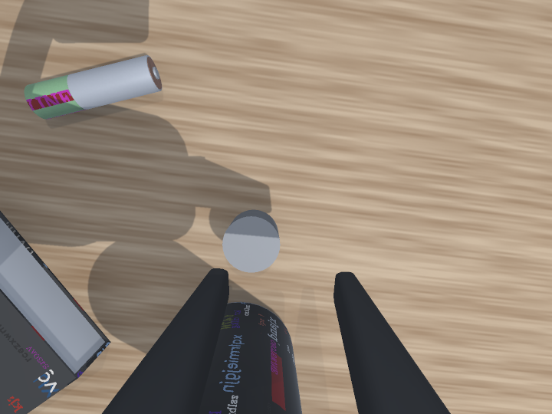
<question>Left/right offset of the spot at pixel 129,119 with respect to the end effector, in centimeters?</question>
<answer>8.9 left</answer>
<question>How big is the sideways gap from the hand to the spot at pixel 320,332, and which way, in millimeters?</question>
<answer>25 right</answer>
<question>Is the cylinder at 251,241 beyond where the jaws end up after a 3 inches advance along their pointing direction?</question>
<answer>no</answer>
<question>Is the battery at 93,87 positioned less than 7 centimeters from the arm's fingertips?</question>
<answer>no</answer>
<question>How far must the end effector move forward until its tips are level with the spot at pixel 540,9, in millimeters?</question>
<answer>113</answer>
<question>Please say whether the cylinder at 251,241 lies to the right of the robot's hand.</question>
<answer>no</answer>
